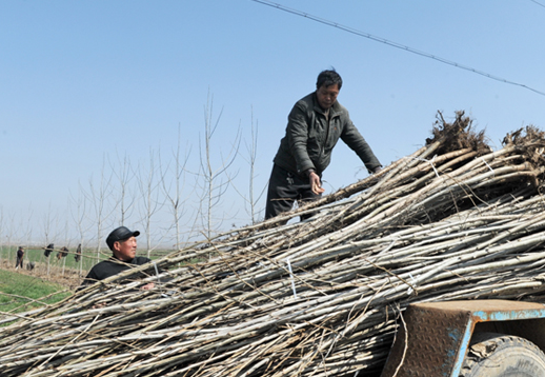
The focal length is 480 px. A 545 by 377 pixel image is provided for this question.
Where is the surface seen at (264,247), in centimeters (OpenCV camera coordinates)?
(-4, 29, 235)

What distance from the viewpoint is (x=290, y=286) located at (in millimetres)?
2021

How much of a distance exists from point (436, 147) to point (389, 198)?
0.62m

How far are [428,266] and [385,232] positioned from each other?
34 cm

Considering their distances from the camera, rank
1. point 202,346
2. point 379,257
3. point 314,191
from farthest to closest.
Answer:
point 314,191
point 379,257
point 202,346

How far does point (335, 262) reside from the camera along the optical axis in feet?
7.14

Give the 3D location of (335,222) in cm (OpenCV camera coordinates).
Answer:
(33, 18, 250)

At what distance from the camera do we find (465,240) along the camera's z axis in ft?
7.55

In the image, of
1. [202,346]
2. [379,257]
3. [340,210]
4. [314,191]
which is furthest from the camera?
[314,191]

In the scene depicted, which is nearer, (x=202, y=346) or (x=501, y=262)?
(x=202, y=346)

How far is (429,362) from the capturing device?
1897 mm

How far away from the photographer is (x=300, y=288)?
207 centimetres

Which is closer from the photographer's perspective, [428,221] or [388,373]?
[388,373]

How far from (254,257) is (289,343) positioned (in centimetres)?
42

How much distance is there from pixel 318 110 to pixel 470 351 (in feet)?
7.42

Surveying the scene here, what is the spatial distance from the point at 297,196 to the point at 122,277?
1.85m

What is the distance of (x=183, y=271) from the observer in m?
2.14

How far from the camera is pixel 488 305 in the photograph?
6.75ft

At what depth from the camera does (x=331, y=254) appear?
2.18 meters

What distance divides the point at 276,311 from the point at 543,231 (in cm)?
163

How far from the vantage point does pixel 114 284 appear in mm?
2190

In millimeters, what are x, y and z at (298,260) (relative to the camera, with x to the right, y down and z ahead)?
(115, 319, 2099)

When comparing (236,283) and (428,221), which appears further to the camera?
(428,221)
